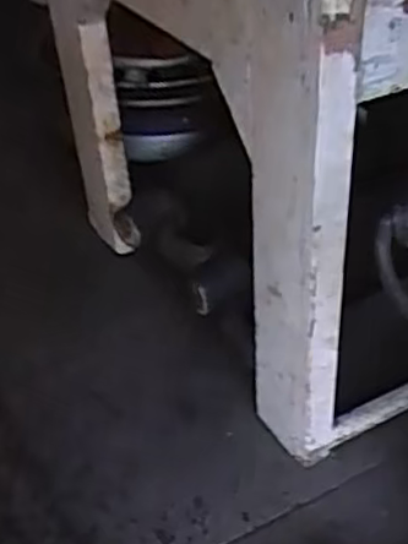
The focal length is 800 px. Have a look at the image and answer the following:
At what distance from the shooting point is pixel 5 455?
0.774 metres

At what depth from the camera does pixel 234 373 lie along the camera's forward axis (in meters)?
0.791

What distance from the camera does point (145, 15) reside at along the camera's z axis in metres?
0.745

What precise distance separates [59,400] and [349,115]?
436mm

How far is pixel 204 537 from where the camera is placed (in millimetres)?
671

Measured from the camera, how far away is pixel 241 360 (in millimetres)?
781

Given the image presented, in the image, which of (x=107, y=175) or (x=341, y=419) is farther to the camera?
(x=107, y=175)

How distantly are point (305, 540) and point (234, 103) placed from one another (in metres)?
0.356

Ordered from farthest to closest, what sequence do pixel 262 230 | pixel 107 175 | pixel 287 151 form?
pixel 107 175, pixel 262 230, pixel 287 151

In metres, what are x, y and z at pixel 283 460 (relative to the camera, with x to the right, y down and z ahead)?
(0.075, 0.176, 0.738)

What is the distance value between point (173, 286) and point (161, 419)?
0.168m

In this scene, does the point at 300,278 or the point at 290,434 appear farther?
the point at 290,434

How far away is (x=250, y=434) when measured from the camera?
76.0 centimetres

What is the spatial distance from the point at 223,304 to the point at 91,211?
31.2cm

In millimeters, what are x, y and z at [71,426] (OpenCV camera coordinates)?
(-130, 152, 785)

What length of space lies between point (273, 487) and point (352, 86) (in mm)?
352

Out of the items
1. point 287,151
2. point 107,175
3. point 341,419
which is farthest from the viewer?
point 107,175

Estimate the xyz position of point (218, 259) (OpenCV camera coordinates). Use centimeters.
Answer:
(1.6, -1.2, 85.5)

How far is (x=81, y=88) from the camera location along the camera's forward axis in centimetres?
93.2

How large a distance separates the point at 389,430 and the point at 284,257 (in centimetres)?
23.0

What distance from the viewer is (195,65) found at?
3.442 feet

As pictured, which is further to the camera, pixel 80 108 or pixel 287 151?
pixel 80 108

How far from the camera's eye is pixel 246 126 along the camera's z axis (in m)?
0.624
